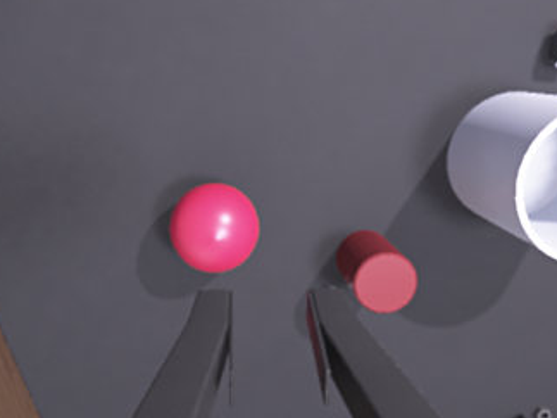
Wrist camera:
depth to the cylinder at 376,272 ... 38.0 cm
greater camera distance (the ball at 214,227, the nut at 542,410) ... the nut
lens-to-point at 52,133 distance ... 38.6 cm
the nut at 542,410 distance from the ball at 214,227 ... 29.6 cm
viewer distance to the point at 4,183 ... 39.0 cm
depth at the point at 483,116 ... 39.6 cm
